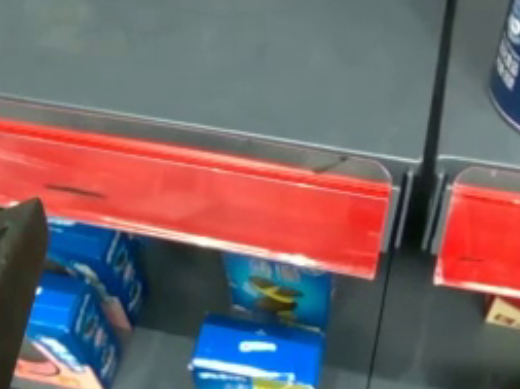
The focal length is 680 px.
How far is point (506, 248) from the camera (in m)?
0.253
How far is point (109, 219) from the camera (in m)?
0.291
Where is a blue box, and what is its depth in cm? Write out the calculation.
Pixel: (257, 359)
Edges: (190, 365), (315, 386)
Size in the image = √((315 - 190)² + (386 - 365)²) = 127 px
True size ≈ 9.7 cm
Depth = focal length × true size / size in the image = 680 × 9.7 / 127 = 51.9 cm
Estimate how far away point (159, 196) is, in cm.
28.0
